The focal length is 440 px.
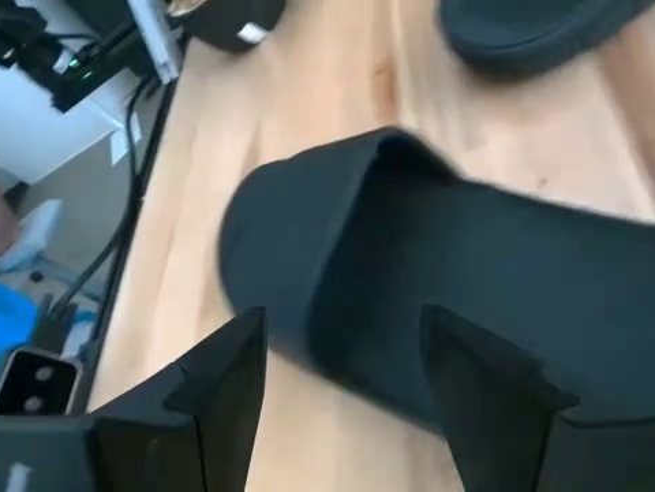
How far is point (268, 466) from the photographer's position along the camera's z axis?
190 millimetres

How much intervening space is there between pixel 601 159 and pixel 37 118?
361.3cm

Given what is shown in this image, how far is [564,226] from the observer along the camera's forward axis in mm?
140

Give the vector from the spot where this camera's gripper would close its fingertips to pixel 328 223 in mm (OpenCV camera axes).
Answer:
(-5, -26, 43)

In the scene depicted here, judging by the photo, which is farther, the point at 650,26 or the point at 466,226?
the point at 650,26

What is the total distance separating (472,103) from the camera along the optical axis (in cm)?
21.9

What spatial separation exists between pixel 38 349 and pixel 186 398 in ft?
0.905

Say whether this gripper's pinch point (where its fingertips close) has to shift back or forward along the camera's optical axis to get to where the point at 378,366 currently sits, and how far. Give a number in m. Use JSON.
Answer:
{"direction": "forward", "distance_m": 0.053}

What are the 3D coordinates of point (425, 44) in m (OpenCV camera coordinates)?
(0.056, -0.117, 0.259)

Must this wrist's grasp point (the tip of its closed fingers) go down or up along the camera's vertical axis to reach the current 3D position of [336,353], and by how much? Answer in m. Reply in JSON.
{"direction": "down", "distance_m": 0.022}

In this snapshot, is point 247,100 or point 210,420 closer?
point 210,420

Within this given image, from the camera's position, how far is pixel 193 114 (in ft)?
1.281

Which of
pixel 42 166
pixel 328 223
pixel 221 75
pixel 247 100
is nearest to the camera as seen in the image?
pixel 328 223

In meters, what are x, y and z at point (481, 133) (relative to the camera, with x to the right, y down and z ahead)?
(0.071, -0.052, 0.208)

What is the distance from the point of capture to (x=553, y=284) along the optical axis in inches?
5.37

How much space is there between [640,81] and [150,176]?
0.346 m

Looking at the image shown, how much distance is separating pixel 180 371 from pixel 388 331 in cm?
10.7

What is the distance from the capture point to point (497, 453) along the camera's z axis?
7.3 centimetres

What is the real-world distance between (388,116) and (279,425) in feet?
0.560

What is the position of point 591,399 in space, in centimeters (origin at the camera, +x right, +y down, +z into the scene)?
(3.7, 2.1, 6.3)

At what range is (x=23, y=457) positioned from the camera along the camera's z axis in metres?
0.034

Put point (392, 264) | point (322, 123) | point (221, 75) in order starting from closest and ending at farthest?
point (392, 264), point (322, 123), point (221, 75)

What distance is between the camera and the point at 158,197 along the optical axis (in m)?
0.356

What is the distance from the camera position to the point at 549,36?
0.186 meters

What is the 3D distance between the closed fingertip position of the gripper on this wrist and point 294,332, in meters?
0.047

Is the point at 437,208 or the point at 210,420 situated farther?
the point at 437,208

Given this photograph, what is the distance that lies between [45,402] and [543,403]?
0.300 metres
